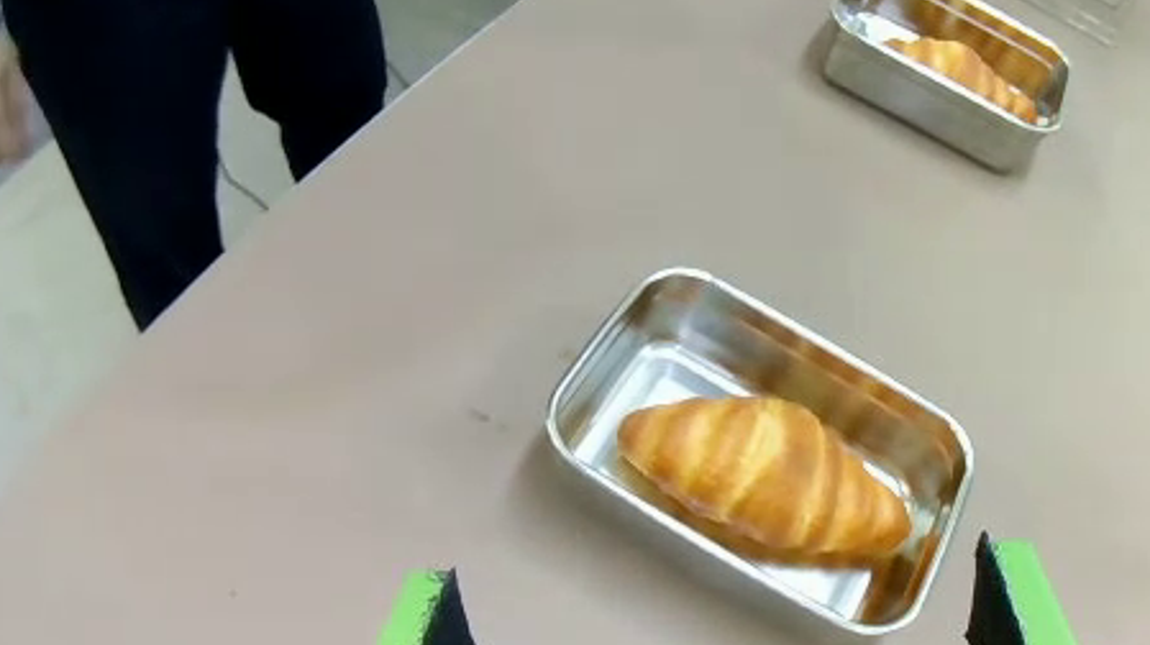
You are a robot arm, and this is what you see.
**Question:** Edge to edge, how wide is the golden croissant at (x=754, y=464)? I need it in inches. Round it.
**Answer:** 3in

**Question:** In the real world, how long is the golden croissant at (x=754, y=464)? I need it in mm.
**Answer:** 143mm

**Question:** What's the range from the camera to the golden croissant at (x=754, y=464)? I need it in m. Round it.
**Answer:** 0.42m

